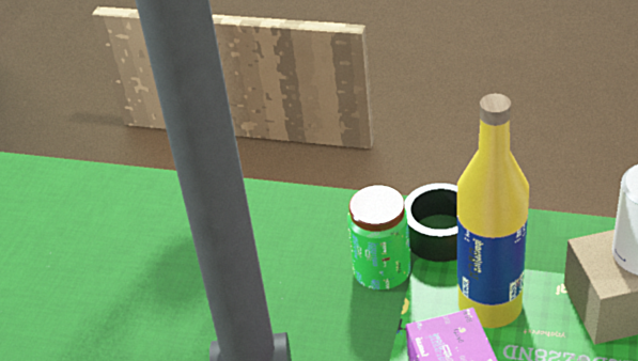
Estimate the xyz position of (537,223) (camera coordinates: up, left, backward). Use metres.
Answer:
(-0.056, -0.281, -1.246)

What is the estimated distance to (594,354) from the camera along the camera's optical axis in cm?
108.6

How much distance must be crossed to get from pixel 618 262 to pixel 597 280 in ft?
0.107

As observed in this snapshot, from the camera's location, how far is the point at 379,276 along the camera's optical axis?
1.166 metres

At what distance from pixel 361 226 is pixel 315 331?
0.139m

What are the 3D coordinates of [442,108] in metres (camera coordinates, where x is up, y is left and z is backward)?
(0.198, -0.341, -2.665)

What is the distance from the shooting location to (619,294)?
104.6 centimetres

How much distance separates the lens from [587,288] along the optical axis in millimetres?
1081

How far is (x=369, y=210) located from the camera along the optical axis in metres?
1.128

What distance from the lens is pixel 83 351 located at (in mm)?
1165

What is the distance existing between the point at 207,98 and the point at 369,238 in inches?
16.85

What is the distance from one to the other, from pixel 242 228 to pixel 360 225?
1.031 feet

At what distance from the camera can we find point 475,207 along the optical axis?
3.315 ft

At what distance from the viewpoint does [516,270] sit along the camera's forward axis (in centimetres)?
107.6

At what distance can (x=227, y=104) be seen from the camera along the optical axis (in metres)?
0.766

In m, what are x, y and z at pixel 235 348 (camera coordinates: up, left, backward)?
(-0.156, 0.077, -0.910)
